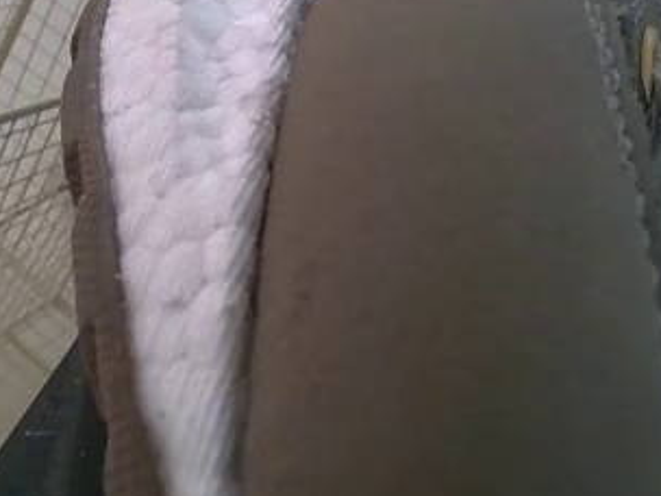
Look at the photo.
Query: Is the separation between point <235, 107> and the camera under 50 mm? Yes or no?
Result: No
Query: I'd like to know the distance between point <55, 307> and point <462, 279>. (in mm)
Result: About 398 mm
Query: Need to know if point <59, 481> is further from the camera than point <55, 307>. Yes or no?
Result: No
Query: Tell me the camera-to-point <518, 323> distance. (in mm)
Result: About 65 mm
